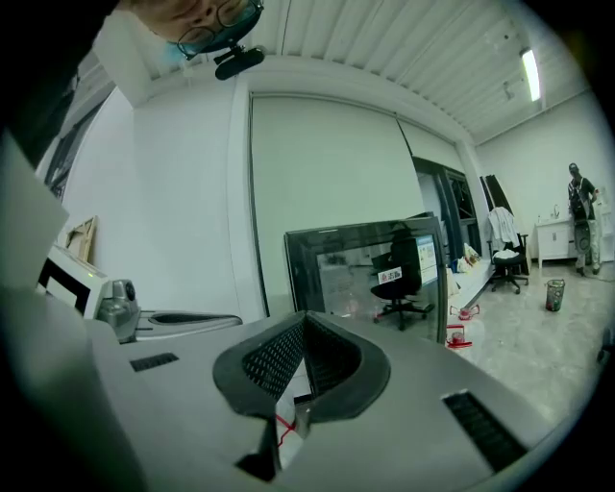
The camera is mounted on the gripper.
When the spot at pixel (x=282, y=228) and the fridge door seen at (x=337, y=283) are compared by distance to the camera, the closer is the fridge door seen at (x=337, y=283).
Along the optical axis, the spot at pixel (x=186, y=271) lies beyond the spot at pixel (x=426, y=215) by 381 millimeters.
The spot at pixel (x=340, y=276) has a depth from the camera of 249 millimeters.
From the viewpoint of this photo, the spot at pixel (x=313, y=150) is 1104 millimeters away.
The distance between the lens and the spot at pixel (x=334, y=161) is 1139 millimeters.
Looking through the camera, the spot at pixel (x=307, y=194) is about 1055 millimeters away.
